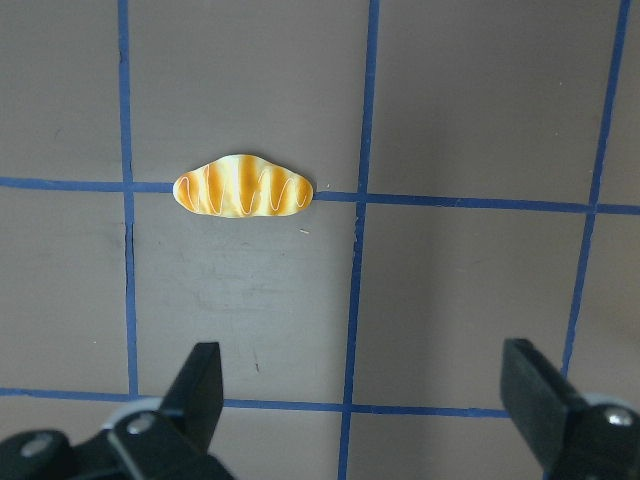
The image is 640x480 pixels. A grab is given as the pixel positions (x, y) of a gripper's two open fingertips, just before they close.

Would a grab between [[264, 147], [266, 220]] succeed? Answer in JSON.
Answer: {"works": true}

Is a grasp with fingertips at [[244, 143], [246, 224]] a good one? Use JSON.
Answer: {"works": true}

